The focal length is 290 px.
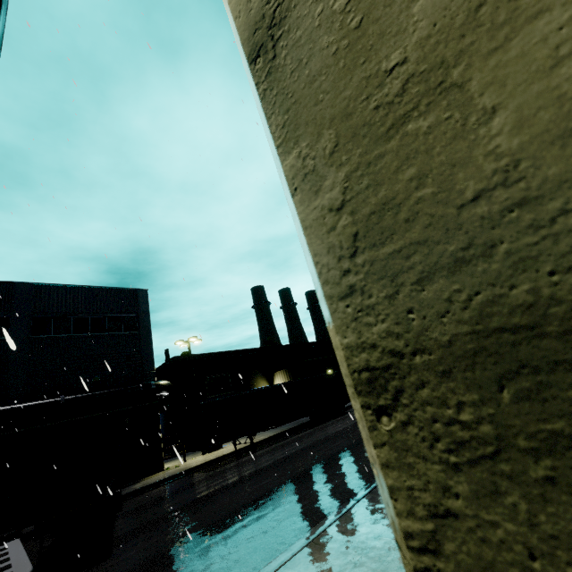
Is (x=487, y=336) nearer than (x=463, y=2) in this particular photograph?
Yes

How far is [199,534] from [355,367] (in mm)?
10774

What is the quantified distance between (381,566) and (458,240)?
5.93 metres

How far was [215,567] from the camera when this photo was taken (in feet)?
20.0

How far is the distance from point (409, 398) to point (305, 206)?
0.34 metres

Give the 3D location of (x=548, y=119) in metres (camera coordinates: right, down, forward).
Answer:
(0.25, -0.16, 0.28)

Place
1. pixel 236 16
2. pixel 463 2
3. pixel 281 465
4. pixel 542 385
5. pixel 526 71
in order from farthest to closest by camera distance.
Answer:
pixel 281 465
pixel 236 16
pixel 463 2
pixel 526 71
pixel 542 385

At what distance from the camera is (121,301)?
24.8 m

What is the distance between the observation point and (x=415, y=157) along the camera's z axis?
37cm

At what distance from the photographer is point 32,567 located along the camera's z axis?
936cm

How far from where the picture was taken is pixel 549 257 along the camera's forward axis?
27cm

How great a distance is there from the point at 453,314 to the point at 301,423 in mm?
30067

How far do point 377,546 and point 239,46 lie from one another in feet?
21.7

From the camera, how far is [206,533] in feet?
26.7

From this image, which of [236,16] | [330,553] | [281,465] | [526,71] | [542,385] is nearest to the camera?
[542,385]

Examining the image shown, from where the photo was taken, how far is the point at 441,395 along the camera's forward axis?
0.33 metres

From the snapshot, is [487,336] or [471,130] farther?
[471,130]

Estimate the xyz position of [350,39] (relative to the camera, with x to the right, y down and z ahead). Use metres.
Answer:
(0.10, -0.39, 0.45)

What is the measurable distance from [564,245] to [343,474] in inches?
463

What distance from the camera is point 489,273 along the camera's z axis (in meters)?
0.30

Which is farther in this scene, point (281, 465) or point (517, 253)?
point (281, 465)

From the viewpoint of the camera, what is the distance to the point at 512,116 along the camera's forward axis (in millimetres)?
296

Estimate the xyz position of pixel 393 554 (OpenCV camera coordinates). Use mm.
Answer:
(1681, 4193, 4465)
